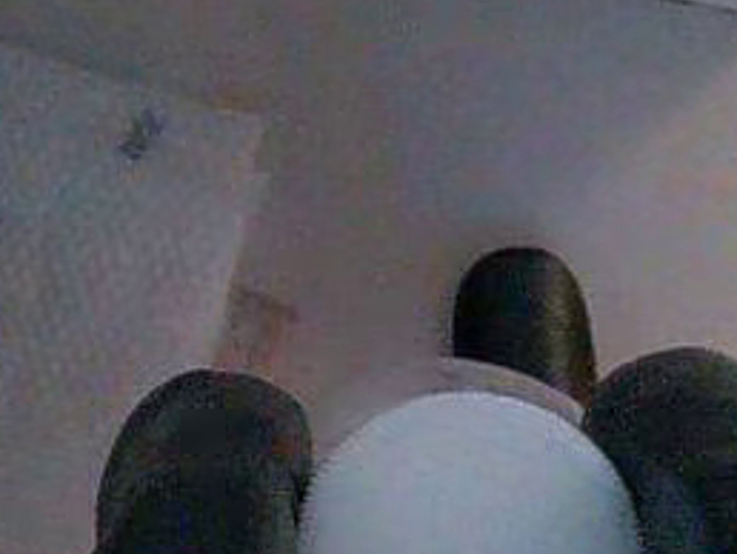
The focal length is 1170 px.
Q1. Which has the larger distance to the camera, point 164,506 or point 478,61?
1: point 164,506
2: point 478,61
A1. 2

Q2. Say the depth of point 578,132.
1: 21.1 cm
2: 35.5 cm
3: 59.7 cm
A2. 3

Q3. Camera distance of point 475,49?
1: 59.6 cm
2: 94.4 cm
A3. 1

